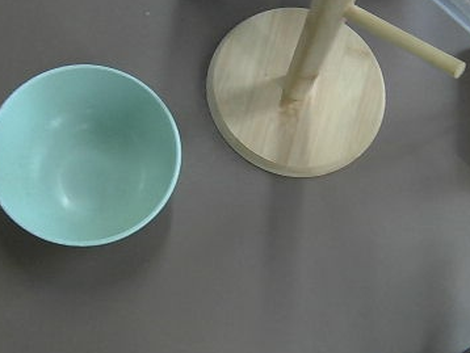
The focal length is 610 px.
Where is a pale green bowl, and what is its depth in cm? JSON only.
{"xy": [83, 143], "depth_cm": 47.2}
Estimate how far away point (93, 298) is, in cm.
45.8
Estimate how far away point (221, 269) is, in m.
0.47
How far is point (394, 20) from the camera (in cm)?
54.3
